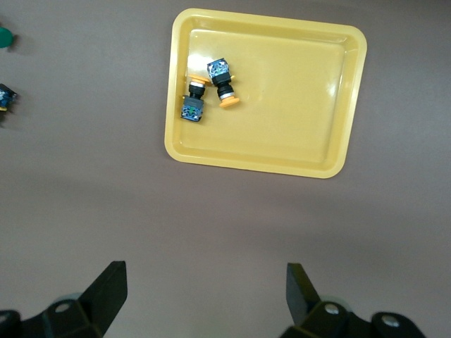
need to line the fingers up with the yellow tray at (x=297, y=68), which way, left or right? Right
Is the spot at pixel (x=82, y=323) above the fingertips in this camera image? No
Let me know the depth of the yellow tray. 0.497 meters
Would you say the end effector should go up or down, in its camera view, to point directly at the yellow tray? Up
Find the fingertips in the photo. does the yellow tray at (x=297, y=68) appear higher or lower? Higher
